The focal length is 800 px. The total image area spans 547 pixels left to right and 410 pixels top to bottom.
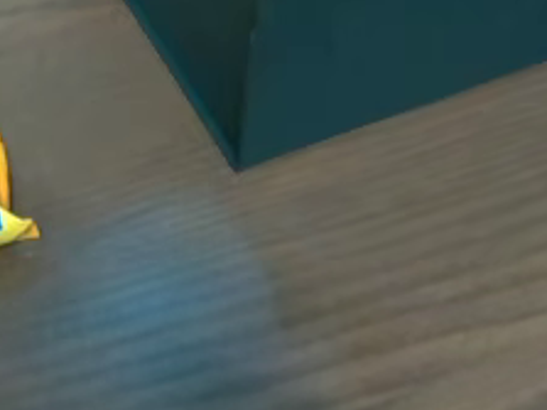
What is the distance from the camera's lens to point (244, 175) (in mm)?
266

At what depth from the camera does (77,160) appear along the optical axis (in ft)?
0.86

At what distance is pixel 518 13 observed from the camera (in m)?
0.28

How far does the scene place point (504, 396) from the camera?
22.8cm

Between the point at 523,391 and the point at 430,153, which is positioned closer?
the point at 523,391

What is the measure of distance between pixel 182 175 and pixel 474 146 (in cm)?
9.6

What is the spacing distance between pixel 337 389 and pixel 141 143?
4.14 inches

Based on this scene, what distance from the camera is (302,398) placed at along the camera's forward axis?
8.65 inches

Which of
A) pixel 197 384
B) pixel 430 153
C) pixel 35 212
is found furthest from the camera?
pixel 430 153

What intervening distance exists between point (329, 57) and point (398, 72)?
1.29 inches

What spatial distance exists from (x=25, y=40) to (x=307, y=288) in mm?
147

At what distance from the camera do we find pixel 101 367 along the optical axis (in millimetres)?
218

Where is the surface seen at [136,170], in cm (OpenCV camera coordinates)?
(-4.6, -1.1, 26.2)

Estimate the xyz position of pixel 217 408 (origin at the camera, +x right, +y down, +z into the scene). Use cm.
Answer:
(-1.6, 5.5, 21.5)

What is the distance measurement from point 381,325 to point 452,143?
7.6 centimetres

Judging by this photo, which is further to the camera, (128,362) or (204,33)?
(204,33)

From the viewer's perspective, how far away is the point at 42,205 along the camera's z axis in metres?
0.25

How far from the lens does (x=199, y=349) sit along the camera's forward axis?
22.5 cm

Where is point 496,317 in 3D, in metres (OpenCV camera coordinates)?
(0.061, 0.032, 0.242)

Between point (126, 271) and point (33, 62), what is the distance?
0.330ft

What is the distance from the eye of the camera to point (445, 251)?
0.26 metres

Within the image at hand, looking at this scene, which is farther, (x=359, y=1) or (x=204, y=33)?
(x=204, y=33)

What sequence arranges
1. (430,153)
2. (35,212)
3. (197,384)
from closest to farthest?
1. (197,384)
2. (35,212)
3. (430,153)
